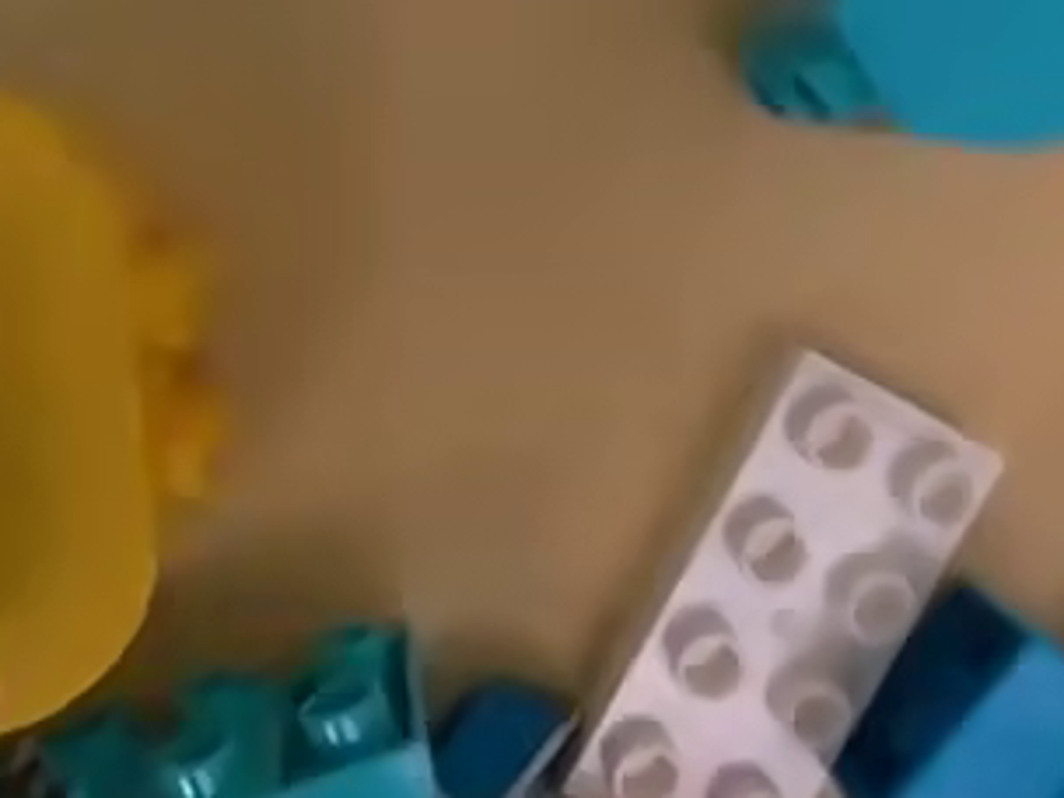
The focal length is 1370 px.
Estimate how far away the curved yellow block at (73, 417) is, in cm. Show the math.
True size ≈ 5.5 cm
Edges: (28, 103), (109, 668)
Apparent size = sqrt((109 - 28)^2 + (668 - 103)^2) = 571 px
Distance = focal length * true size / apparent size = 1370 * 5.5 / 571 = 13.2 cm
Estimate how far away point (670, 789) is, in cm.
17.1
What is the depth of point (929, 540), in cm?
17.5
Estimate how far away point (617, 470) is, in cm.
17.5
